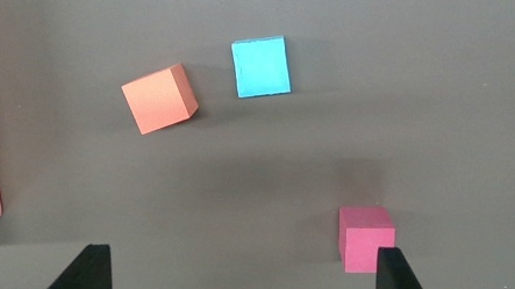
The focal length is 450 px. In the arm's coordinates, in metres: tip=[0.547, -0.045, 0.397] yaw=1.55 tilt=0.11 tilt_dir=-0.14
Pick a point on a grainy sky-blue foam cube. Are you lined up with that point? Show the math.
Grainy sky-blue foam cube: at (262, 70)
Spot straight below the gripper: (269, 82)
Error right in the picture ≈ -0.007 m
Error up in the picture ≈ 0.014 m
Picture right, in the arm's axes = (cos(yaw), sin(yaw)) = (cos(1.55), sin(1.55)) = (0.021, 1.000)
Picture up, in the arm's axes = (-sin(yaw), cos(yaw)) = (-1.000, 0.021)
Move = error right · picture right + error up · picture up = -0.007 · (0.021, 1.000) + 0.014 · (-1.000, 0.021) = (-0.014, -0.007) m
New position = tip + move = (0.547, -0.045) + (-0.014, -0.007) = (0.533, -0.052) m
Distance to move = √((-0.014)² + (-0.007)²) = 0.016 m
Lined up (within 0.02 m)? 0.016 < 0.02, so yes
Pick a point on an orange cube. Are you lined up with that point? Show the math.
Orange cube: at (161, 99)
Spot straight below the gripper: (269, 82)
Error right in the picture ≈ -0.121 m
Error up in the picture ≈ -0.016 m
Picture right, in the arm's axes = (cos(yaw), sin(yaw)) = (cos(1.55), sin(1.55)) = (0.021, 1.000)
Picture up, in the arm's axes = (-sin(yaw), cos(yaw)) = (-1.000, 0.021)
Move = error right · picture right + error up · picture up = -0.121 · (0.021, 1.000) + (-0.016) · (-1.000, 0.021) = (0.013, -0.121) m
New position = tip + move = (0.547, -0.045) + (0.013, -0.121) = (0.560, -0.166) m
Distance to move = √(0.013² + (-0.121)²) = 0.122 m
Lined up (within 0.02 m)? 0.122 ≥ 0.02, so no
